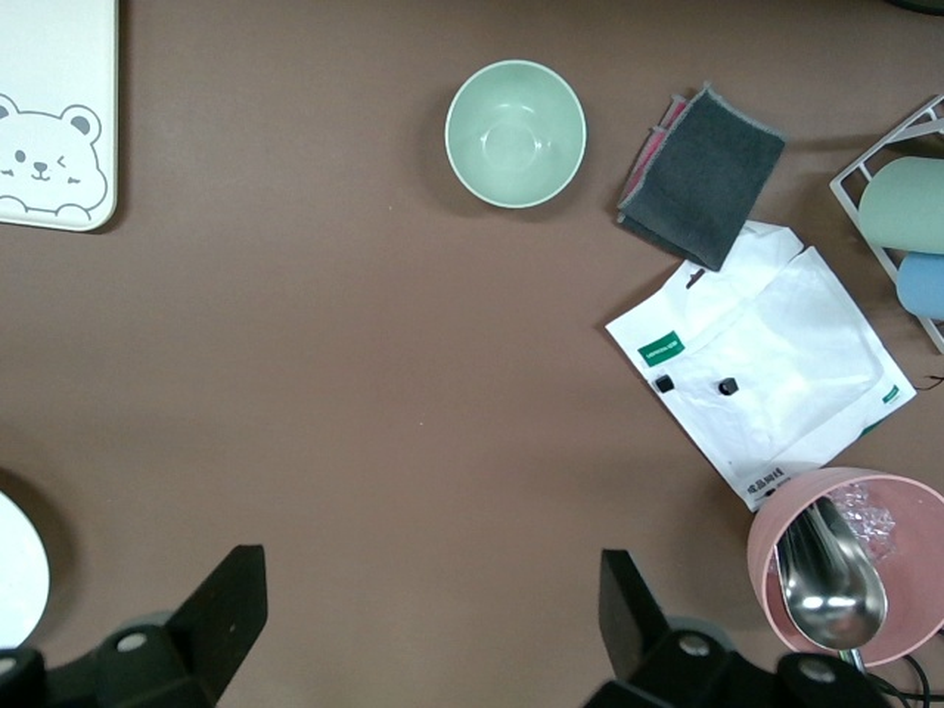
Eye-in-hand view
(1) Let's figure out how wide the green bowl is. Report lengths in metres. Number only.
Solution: 0.122
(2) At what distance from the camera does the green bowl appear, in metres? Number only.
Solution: 0.522
